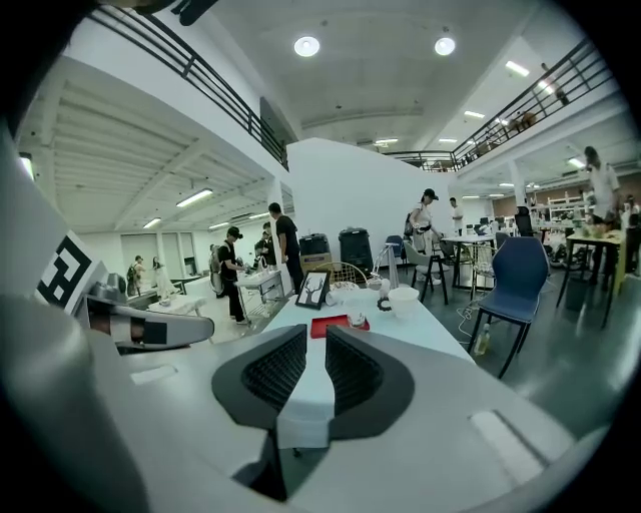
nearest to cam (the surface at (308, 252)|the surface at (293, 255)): the surface at (293, 255)
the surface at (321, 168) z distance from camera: 3.27 m
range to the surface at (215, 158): 2.04 m
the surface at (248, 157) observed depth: 1.98 m
